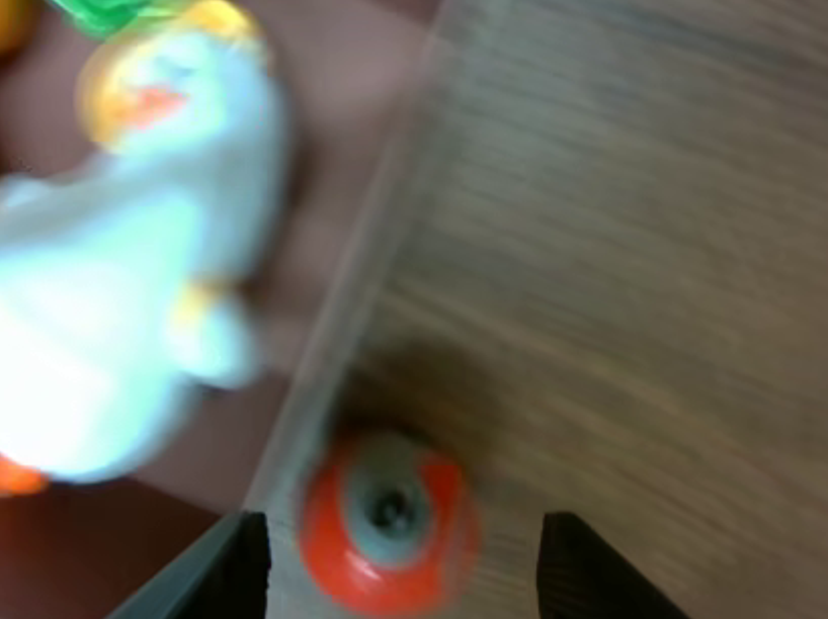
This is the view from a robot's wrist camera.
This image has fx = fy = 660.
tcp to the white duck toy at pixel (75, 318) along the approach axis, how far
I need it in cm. 7.0 cm in the pointing direction.
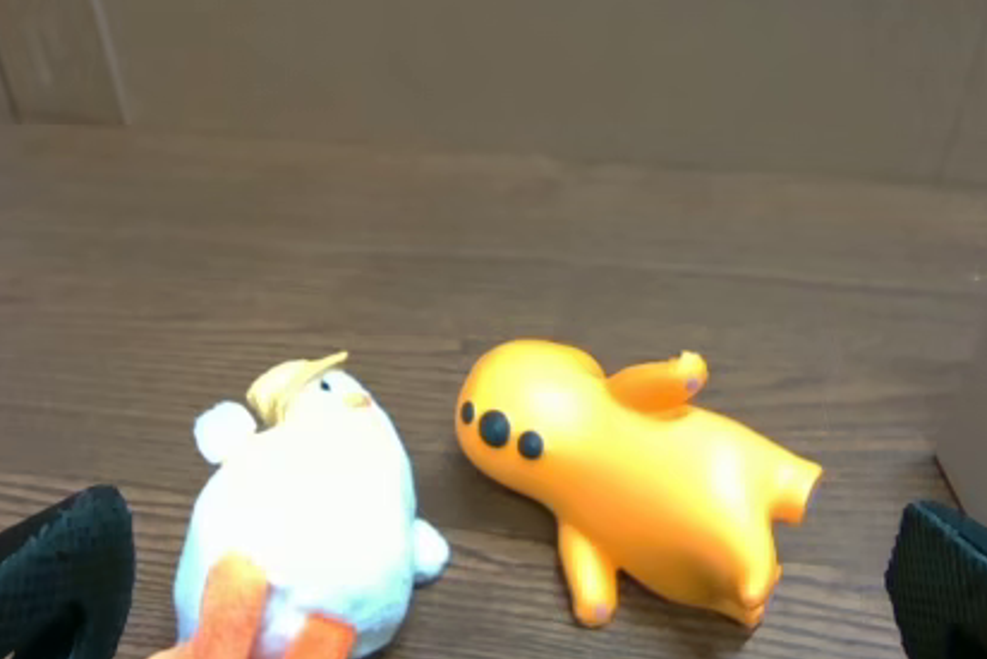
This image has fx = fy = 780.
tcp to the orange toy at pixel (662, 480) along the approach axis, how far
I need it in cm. 12.9 cm in the pointing direction.
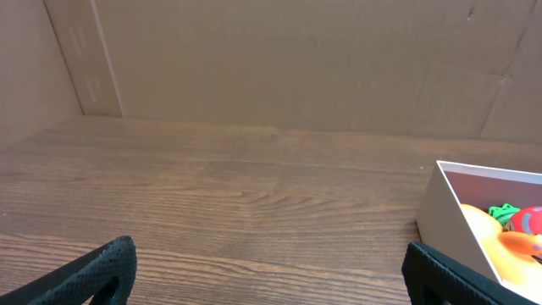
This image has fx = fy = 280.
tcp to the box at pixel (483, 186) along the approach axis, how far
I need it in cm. 19.5 cm in the pointing direction.
